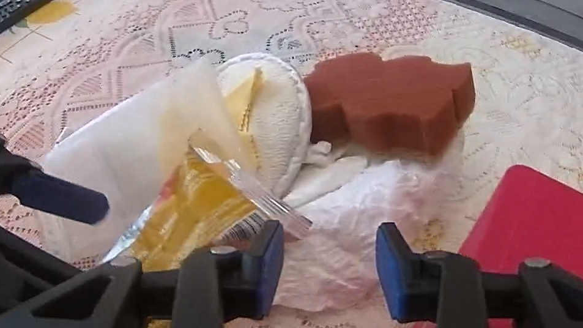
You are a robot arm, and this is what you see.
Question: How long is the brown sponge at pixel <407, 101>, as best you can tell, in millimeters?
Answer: 99 mm

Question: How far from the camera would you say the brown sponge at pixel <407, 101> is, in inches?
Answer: 10.2 in

